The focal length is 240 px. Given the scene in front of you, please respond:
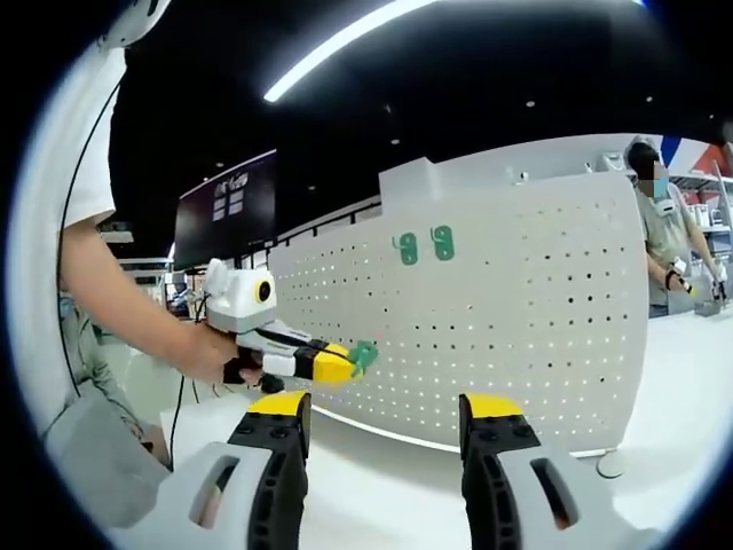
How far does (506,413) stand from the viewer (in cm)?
7.5

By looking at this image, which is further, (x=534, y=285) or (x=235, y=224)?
(x=235, y=224)

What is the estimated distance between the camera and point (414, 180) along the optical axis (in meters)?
2.83

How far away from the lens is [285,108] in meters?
1.88

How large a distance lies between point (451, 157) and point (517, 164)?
0.89m

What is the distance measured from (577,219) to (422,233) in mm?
208

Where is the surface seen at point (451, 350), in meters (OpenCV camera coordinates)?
(0.097, 0.092, 0.303)

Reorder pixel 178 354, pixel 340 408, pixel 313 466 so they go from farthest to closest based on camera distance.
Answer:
pixel 340 408 → pixel 313 466 → pixel 178 354

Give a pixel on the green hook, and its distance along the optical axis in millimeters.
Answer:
(363, 354), 227 millimeters

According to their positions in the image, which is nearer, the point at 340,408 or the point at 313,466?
the point at 313,466

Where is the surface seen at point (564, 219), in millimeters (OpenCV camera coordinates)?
(213, -71, 213)

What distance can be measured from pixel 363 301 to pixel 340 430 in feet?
0.84

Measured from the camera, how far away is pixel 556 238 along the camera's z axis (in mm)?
221

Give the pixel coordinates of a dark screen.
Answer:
(223,211)

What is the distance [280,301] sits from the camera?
21.06 inches

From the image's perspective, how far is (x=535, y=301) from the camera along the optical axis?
24.0cm

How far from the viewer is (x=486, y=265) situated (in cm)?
27.4

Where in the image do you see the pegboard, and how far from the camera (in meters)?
(540,332), 0.236 meters

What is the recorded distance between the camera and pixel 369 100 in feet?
6.33

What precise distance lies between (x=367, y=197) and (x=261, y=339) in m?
3.81
